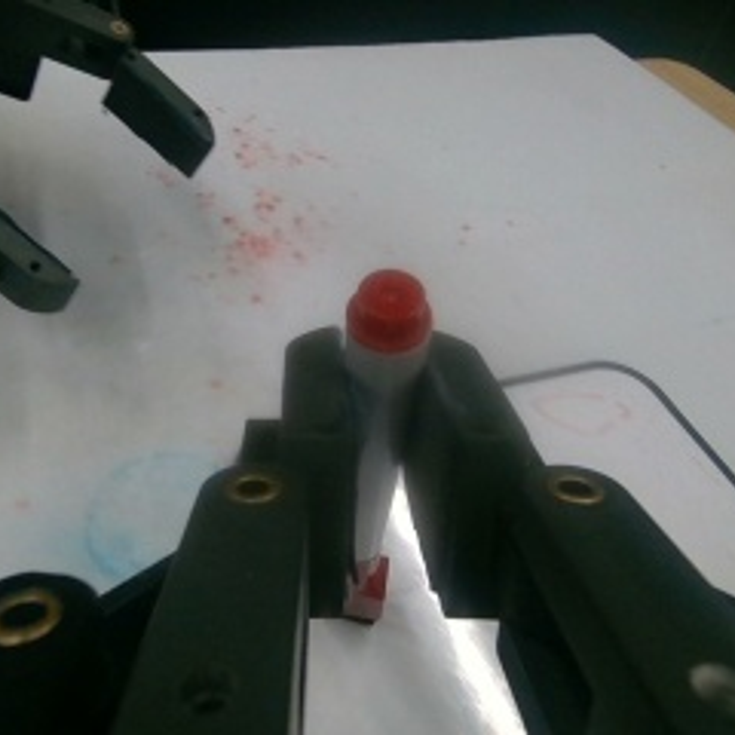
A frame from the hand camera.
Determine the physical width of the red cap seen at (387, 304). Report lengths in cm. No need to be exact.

1

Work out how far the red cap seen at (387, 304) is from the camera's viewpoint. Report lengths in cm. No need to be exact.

9

